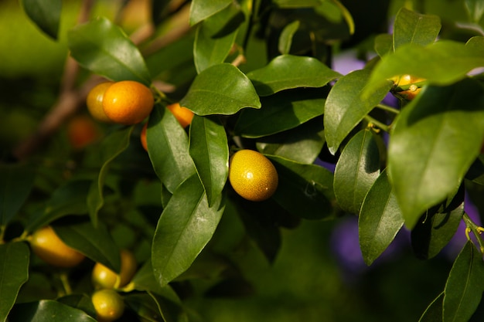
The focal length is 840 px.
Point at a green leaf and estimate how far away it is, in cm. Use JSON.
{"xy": [183, 230], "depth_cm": 43.0}
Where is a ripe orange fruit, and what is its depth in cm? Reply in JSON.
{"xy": [53, 249], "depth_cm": 48.6}
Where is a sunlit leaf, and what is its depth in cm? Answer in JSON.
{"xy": [107, 51], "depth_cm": 48.3}
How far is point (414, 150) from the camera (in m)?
0.352
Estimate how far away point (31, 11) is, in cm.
51.8
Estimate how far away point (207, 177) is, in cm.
41.5
